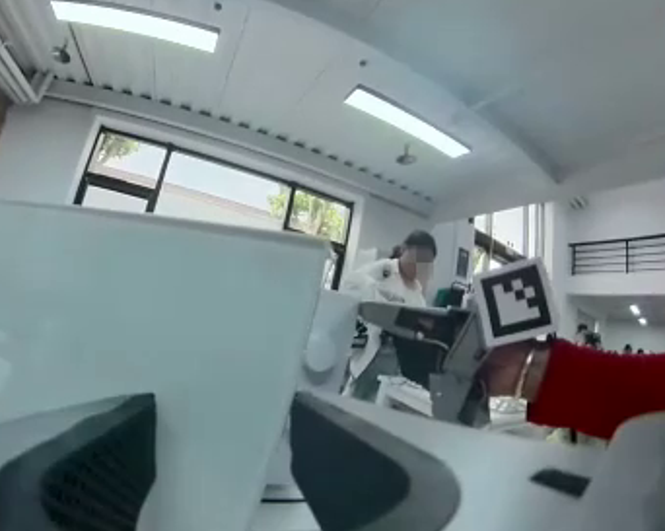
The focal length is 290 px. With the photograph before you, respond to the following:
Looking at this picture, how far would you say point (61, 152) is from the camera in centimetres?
208.1

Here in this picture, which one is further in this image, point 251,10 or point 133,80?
point 133,80

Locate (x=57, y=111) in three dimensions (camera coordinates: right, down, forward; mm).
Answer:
(-2874, -1777, 2020)

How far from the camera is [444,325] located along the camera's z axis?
0.288 m

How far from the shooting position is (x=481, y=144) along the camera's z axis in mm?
3000

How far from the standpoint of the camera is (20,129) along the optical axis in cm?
177.4

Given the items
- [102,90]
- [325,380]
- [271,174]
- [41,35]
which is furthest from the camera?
[271,174]

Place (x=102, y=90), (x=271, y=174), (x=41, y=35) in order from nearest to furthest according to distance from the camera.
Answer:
(x=41, y=35) < (x=102, y=90) < (x=271, y=174)

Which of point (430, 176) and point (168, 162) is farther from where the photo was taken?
point (430, 176)

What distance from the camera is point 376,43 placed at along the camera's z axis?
175.4cm

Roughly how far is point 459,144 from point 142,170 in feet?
10.626

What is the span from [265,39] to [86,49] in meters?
1.742

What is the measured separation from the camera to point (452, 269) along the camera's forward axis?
503.5 cm

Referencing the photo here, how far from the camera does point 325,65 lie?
85.57 inches

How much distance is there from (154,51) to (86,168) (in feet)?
5.200

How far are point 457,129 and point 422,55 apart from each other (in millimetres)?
1012

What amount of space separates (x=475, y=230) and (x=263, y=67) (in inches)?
185.98

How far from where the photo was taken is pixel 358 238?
407.7 cm

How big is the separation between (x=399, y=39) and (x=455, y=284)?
3.801m

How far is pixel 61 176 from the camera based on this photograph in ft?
6.877

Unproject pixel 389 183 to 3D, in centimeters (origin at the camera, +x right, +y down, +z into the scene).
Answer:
(83.8, -113.6, 425.8)

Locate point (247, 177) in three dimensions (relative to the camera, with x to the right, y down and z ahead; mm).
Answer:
(-1016, -1115, 3499)
